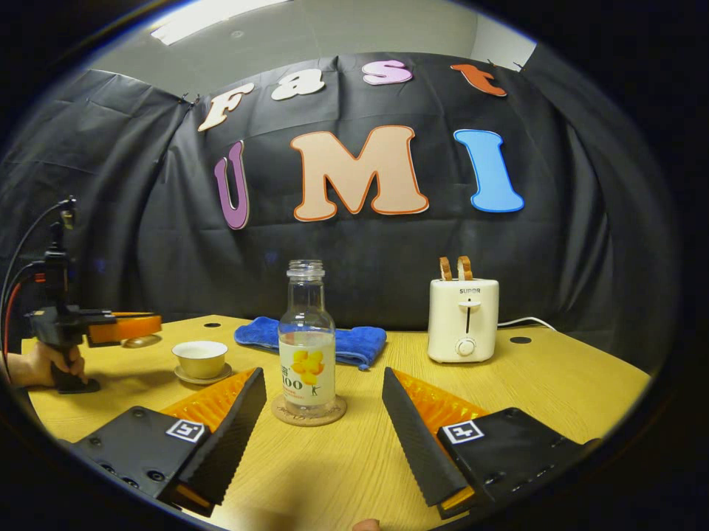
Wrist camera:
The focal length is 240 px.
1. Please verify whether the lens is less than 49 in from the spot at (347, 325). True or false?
True
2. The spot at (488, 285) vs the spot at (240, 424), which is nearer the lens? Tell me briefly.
the spot at (240, 424)
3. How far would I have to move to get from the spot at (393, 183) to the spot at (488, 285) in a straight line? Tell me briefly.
approx 16.5 in
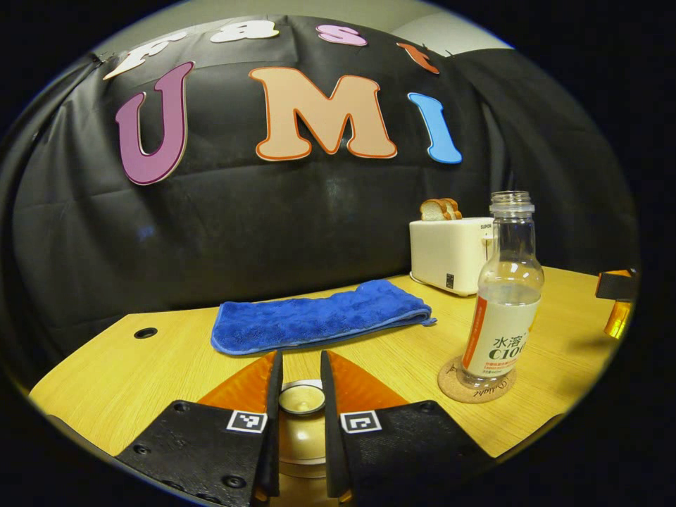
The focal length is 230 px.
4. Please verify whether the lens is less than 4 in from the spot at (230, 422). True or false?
True
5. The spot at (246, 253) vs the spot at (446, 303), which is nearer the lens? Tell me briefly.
the spot at (446, 303)
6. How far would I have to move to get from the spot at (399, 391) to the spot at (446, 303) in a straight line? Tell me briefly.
approx 10.5 in
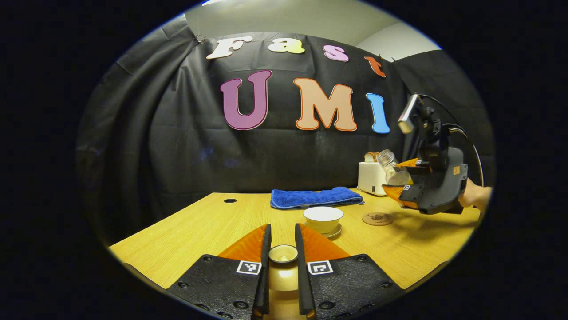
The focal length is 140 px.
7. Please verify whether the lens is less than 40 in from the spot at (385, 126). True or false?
True
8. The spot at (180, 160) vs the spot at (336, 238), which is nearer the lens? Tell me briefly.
the spot at (336, 238)
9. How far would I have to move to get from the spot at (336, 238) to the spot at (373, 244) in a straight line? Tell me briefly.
approx 3.4 in
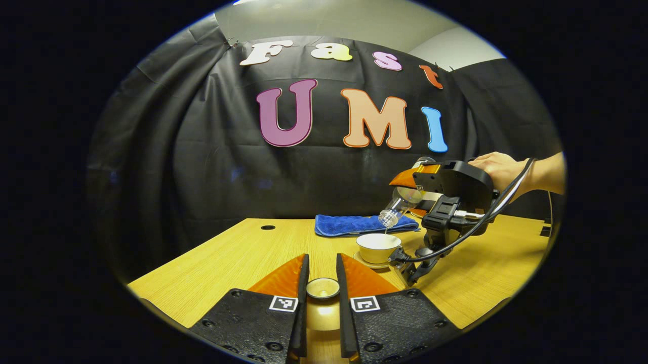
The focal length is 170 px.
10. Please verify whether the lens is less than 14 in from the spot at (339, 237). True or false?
False
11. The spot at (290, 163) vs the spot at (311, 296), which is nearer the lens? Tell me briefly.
the spot at (311, 296)
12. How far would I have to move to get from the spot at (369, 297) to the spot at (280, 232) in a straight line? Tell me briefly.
approx 19.4 in
